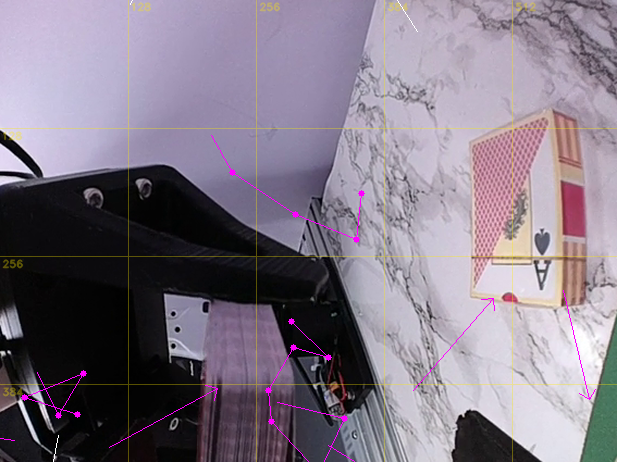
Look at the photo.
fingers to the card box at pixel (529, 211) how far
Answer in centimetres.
Close to 14 centimeters.

